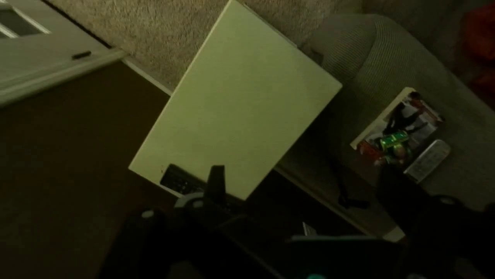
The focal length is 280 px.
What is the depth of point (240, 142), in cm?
59.7
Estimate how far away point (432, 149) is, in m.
0.628
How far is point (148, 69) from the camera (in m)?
1.277
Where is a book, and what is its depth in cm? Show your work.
Location: (394, 138)
Opposite edges: (379, 114), (419, 153)
Span in the image = √((419 − 379)² + (153 − 114)²) = 56 px
Physical span ≈ 12.9 cm
Depth = focal length × physical span / span in the image = 280 × 12.9 / 56 = 64.5 cm
